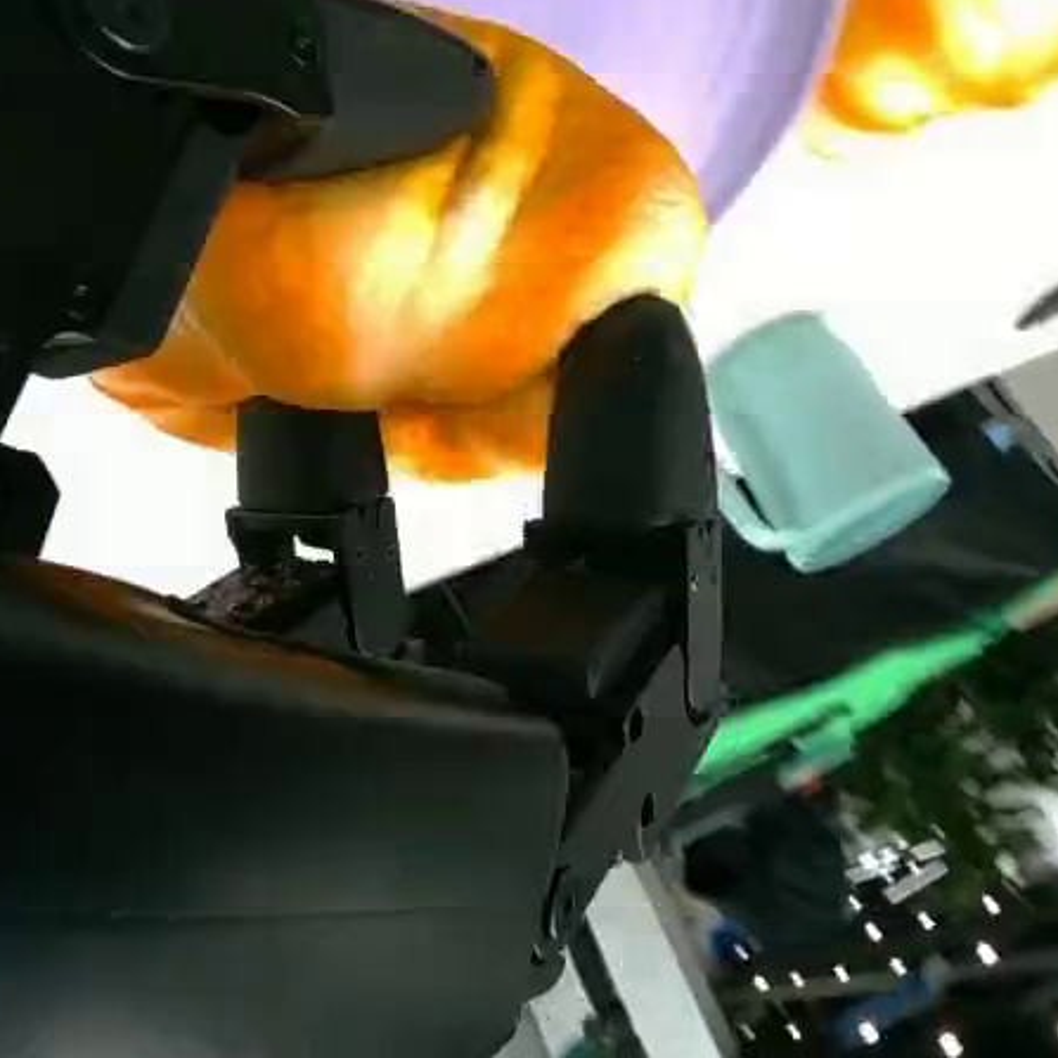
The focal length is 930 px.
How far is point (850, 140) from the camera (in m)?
0.28
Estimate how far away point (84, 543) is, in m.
0.31
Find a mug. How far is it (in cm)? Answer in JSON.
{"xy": [839, 472], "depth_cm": 38.7}
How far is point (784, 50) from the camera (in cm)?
23.2
